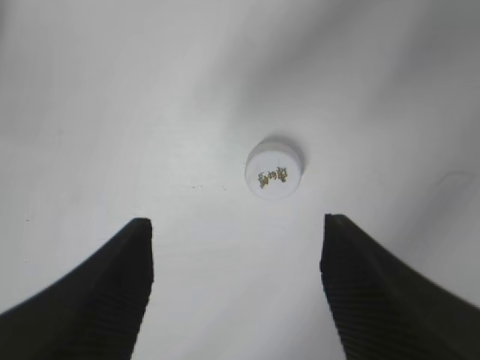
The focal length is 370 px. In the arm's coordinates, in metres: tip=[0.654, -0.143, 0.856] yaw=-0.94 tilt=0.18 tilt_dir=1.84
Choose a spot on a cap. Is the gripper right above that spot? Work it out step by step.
Cap: pixel (273, 173)
Going straight down, the gripper lands at: (254, 181)
Error right in the picture ≈ 0.008 m
Error up in the picture ≈ 0.004 m
Picture right, in the arm's axes = (cos(yaw), sin(yaw)) = (cos(-0.94), sin(-0.94)) = (0.590, -0.808)
Picture up, in the arm's axes = (-sin(yaw), cos(yaw)) = (0.808, 0.590)
Move = error right × picture right + error up × picture up = 0.008 × (0.590, -0.808) + 0.004 × (0.808, 0.590) = (0.008, -0.004) m
New position = tip + move = (0.654, -0.143) + (0.008, -0.004) = (0.662, -0.147) m
Length of the move = √(0.008² + (-0.004)²) = 0.009 m
Lined up (within 0.02 m)? 0.009 < 0.02, so yes
